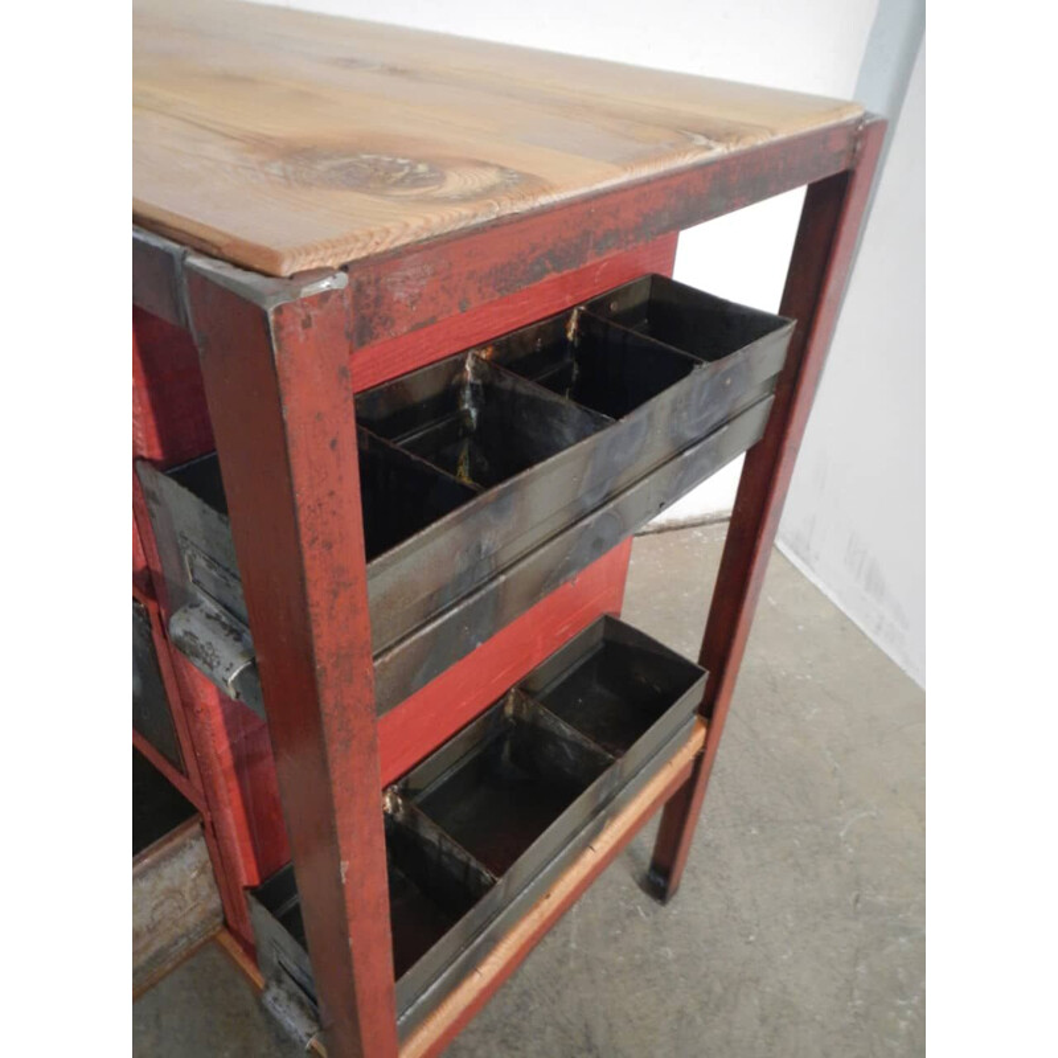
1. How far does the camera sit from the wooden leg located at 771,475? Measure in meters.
Roughly 1.178 m.
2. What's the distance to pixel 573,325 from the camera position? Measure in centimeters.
Roughly 112.1 cm.
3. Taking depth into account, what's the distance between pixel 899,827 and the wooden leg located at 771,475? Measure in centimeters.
Roughly 74.7 cm.
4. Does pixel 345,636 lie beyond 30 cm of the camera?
Yes.
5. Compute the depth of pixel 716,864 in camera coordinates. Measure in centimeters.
Roughly 164.2 cm.
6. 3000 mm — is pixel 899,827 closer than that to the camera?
Yes.
